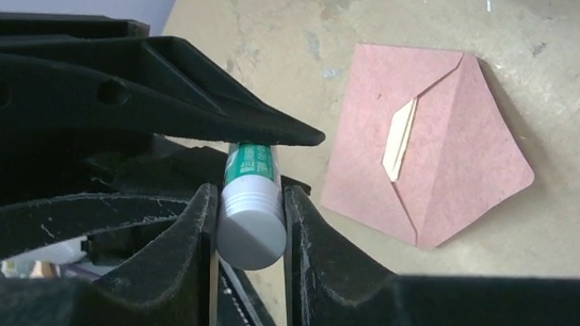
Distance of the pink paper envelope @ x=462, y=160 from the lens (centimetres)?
36.2
